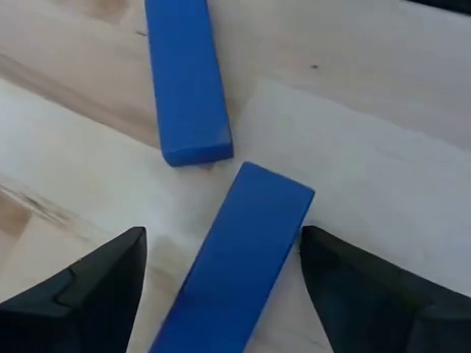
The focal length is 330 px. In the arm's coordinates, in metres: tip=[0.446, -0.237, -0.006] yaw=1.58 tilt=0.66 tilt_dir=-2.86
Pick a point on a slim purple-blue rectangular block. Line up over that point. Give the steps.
Slim purple-blue rectangular block: pixel (212, 318)
Going straight down, the gripper lands at: (227, 243)
Offset right in the image: about -0.002 m
Offset up in the image: about -0.022 m
Image right, in the arm's axes = (cos(yaw), sin(yaw)) = (cos(1.58), sin(1.58)) = (-0.009, 1.000)
Image up, in the arm's axes = (-sin(yaw), cos(yaw)) = (-1.000, -0.009)
Move = offset right * image right + offset up * image up = -0.002 * (-0.009, 1.000) + (-0.022) * (-1.000, -0.009) = (0.022, -0.002) m
New position = tip + move = (0.446, -0.237) + (0.022, -0.002) = (0.468, -0.239) m
Distance to move = sqrt(0.022^2 + (-0.002)^2) = 0.022 m
Already lined up (within 0.02 m)? 0.022 >= 0.02, so no
